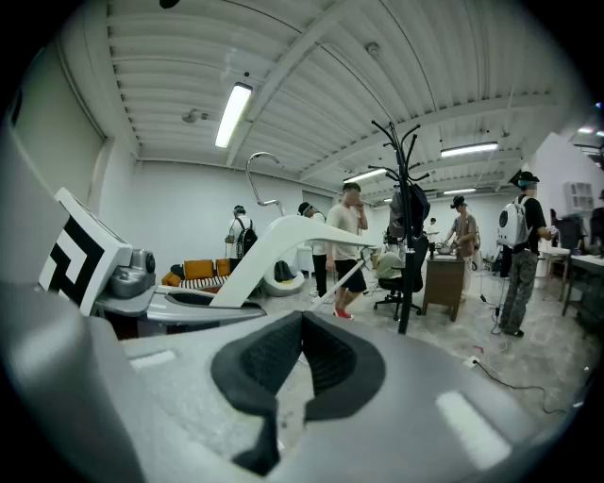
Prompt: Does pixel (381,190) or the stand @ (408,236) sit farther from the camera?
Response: pixel (381,190)

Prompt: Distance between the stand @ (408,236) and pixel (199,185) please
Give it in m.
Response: 3.67 m

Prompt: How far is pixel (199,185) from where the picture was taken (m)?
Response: 2.64 m

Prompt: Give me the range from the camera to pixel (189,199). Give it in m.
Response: 2.54 m

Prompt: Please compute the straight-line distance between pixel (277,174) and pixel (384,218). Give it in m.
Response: 4.42 m

